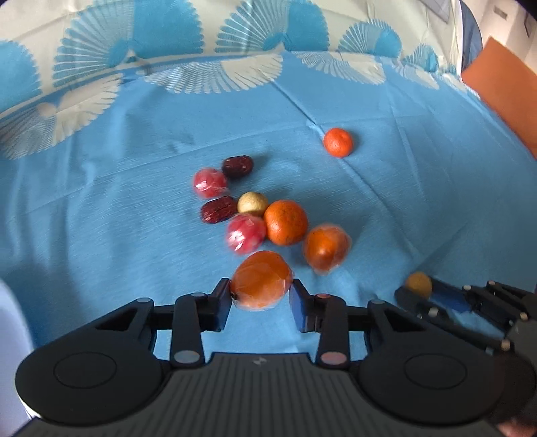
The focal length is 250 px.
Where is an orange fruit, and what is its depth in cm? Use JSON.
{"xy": [286, 219], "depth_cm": 19.3}
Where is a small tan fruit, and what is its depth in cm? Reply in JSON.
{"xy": [252, 202], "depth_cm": 20.6}
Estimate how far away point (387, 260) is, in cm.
21.3
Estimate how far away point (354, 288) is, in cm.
19.6
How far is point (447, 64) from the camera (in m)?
0.662
